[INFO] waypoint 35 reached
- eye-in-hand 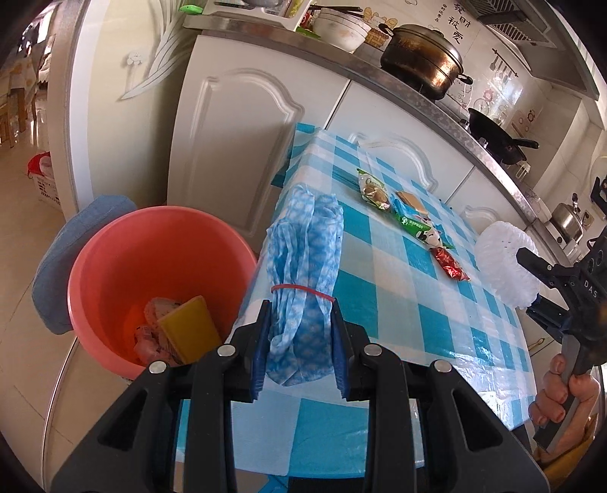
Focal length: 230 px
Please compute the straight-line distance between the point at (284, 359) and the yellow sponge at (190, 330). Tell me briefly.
Best guess: 11.3in.
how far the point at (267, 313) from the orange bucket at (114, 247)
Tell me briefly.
roughly 9.7in
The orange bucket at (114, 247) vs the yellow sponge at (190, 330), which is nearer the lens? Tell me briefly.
I'd say the orange bucket.
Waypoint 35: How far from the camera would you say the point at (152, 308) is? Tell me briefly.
Estimated at 12.9in.
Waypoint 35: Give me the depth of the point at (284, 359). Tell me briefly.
It's roughly 3.8in from the lens.
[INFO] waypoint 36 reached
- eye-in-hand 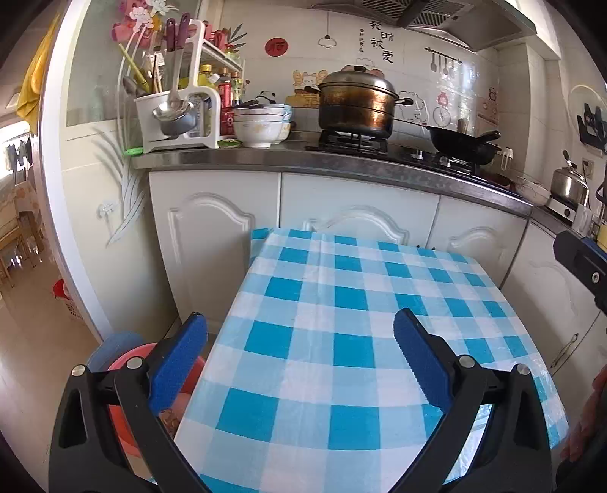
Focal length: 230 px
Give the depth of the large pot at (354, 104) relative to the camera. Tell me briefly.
About 22.2in from the camera.
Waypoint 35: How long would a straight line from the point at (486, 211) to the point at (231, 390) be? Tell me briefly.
Somewhere around 32.3in.
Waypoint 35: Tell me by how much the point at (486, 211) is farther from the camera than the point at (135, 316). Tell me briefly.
10.0in farther.
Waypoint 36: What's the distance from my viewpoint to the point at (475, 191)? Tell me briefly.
18.4in from the camera.
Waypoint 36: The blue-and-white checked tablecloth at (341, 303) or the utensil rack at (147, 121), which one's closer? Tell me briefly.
The blue-and-white checked tablecloth, I think.
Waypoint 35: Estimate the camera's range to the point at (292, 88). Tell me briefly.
About 17.5in from the camera.
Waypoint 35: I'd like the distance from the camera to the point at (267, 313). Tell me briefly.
The depth is 4.1in.
